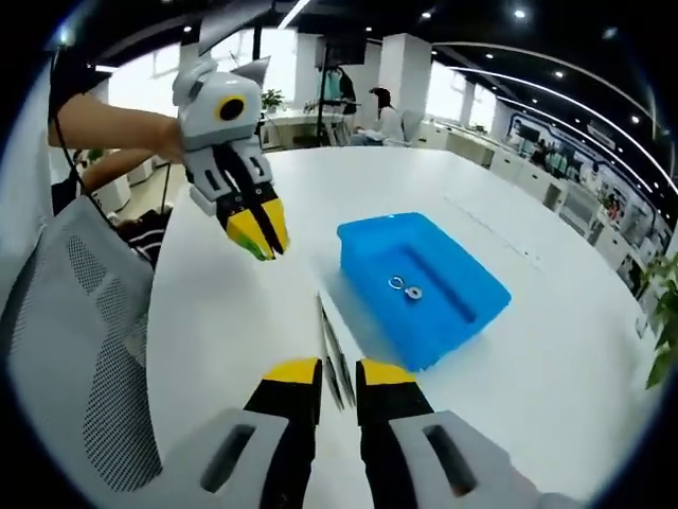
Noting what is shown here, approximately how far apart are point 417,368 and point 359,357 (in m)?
0.05

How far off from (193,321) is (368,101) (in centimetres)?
478.7

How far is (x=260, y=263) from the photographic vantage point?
0.26 m

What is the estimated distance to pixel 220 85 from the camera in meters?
0.12

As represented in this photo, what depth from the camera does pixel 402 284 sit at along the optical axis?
0.25 metres

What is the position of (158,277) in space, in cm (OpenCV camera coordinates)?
(-24.4, 2.4, 22.5)

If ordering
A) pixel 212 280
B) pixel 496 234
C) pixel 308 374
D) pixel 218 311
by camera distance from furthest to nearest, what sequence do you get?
pixel 496 234 > pixel 212 280 > pixel 218 311 > pixel 308 374

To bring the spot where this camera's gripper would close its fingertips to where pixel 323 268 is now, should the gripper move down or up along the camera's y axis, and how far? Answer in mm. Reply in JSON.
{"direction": "up", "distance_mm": 51}

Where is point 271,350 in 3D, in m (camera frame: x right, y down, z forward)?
(-0.061, 0.080, 0.180)

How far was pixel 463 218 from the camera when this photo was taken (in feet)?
1.30

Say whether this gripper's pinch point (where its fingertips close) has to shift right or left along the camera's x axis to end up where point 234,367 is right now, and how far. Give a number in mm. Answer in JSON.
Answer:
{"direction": "left", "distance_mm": 96}

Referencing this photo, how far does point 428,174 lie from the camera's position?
59.5cm

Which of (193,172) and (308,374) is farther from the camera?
(193,172)

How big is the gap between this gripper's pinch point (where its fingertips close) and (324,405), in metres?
0.06

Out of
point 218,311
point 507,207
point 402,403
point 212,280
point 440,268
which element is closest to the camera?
point 402,403

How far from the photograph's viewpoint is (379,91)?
5.512 ft

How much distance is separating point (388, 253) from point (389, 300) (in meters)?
0.12

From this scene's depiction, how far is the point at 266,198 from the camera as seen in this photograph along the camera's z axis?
0.19m

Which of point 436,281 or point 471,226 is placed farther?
point 471,226

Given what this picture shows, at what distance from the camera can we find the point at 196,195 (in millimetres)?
155

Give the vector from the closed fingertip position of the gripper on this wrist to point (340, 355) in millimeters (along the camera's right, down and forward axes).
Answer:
(-4, 21, 55)

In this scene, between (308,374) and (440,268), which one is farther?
(440,268)

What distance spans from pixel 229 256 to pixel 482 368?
0.32 metres

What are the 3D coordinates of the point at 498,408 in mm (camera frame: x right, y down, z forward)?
(146, 138, 133)

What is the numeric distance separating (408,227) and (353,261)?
0.347 ft

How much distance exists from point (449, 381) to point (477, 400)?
0.118 feet

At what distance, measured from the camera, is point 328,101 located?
4.943 ft
